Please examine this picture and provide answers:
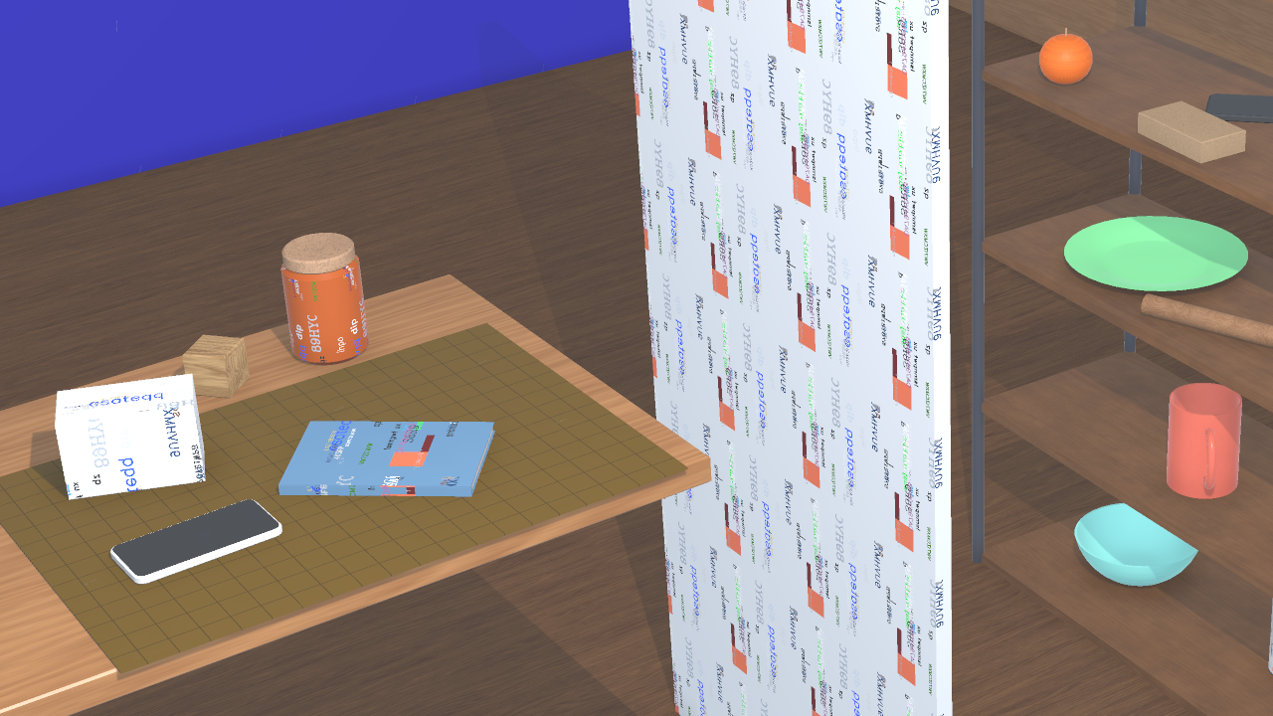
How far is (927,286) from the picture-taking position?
2.366 m

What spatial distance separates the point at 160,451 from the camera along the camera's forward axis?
2.289m

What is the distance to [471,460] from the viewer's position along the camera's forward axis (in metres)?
2.293

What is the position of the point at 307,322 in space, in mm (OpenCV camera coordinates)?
(-329, -35, 2491)

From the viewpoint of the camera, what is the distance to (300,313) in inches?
98.01

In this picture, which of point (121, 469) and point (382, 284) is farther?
point (382, 284)

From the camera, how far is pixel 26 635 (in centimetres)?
209.4

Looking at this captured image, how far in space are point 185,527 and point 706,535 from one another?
84.7 centimetres

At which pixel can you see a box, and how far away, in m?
(129, 437), 2.277 m

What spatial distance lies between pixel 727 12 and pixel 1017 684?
3.419ft

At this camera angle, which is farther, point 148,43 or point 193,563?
point 148,43

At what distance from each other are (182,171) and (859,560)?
2.560 m

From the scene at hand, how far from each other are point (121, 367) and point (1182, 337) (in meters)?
1.904

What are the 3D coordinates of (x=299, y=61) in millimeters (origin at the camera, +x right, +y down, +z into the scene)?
(-668, -589, 4943)

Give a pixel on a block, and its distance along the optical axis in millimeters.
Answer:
(217, 365), 2448 millimeters

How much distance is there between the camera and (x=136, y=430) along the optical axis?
2.276m

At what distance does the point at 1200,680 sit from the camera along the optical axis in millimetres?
3091

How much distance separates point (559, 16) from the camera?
5.199m

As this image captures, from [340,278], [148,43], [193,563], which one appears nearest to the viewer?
[193,563]
